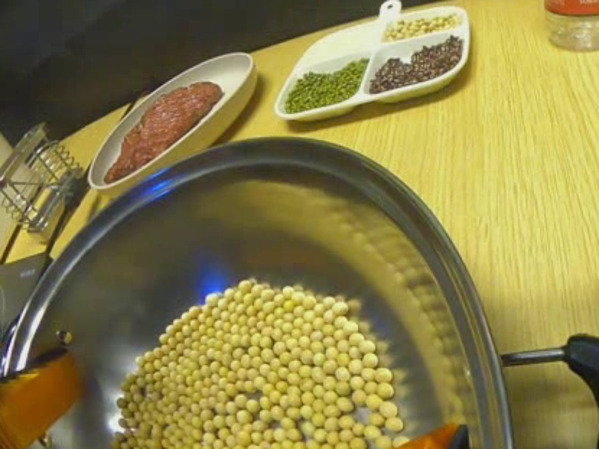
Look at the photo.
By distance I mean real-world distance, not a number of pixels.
distance from the point at (179, 403) to the point at (223, 417)	3 cm.
far object the point at (351, 93) vs the point at (259, 241)	The point at (351, 93).
measured distance the point at (351, 93) to the point at (412, 20)	14 cm.
the point at (179, 403) z-depth	23 cm.
